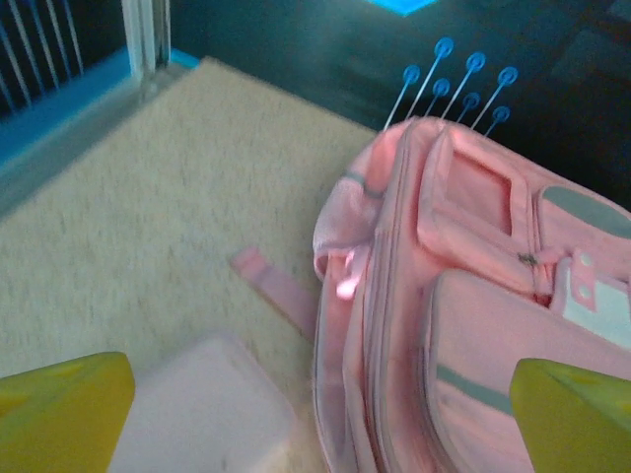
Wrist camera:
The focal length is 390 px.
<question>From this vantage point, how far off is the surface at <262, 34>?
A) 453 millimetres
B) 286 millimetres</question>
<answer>A</answer>
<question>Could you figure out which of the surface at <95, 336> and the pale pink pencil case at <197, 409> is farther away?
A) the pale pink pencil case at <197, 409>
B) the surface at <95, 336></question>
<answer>B</answer>
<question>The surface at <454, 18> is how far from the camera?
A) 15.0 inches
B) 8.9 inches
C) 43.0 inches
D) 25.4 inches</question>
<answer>A</answer>
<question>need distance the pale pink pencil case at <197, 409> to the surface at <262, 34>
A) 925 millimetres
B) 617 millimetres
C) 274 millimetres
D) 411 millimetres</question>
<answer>D</answer>
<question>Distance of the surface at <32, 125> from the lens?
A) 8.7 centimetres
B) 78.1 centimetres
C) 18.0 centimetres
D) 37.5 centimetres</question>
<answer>D</answer>
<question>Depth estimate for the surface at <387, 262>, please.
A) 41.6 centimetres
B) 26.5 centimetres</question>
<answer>B</answer>
